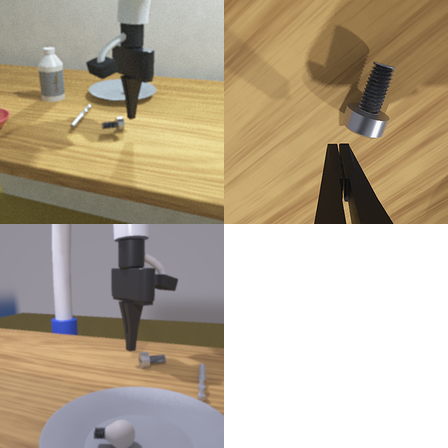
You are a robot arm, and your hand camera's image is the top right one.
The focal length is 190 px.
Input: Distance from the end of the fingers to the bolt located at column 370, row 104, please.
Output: 38 millimetres
